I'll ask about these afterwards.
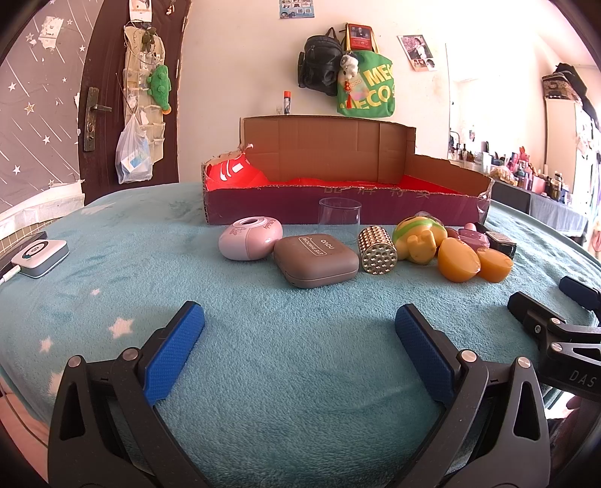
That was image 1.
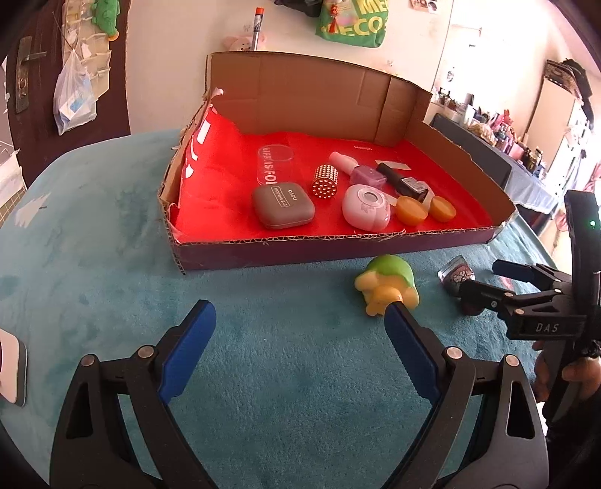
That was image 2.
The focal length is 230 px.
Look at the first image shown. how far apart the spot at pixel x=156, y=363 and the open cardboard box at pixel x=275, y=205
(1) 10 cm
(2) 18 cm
2
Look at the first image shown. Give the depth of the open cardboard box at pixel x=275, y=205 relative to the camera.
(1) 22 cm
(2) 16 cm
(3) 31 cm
1
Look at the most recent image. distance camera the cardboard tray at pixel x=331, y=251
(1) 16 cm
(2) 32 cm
1
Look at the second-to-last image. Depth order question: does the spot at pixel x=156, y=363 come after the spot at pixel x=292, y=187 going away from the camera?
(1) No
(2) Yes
1
